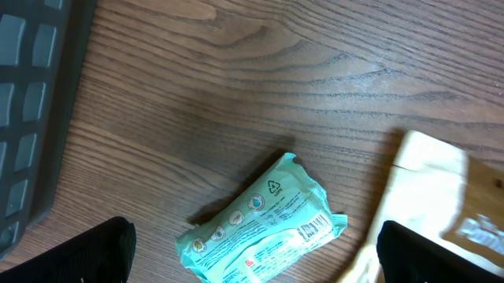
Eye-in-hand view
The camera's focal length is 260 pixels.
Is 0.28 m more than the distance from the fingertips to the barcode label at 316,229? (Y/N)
Y

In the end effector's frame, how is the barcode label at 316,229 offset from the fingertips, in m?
You'd move 0.049 m to the right, 0.075 m down and 0.077 m forward.

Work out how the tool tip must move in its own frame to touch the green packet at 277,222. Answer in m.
In the gripper's frame, the offset from the fingertips to the green packet at 277,222 is 0.019 m to the right, 0.068 m down and 0.076 m forward.

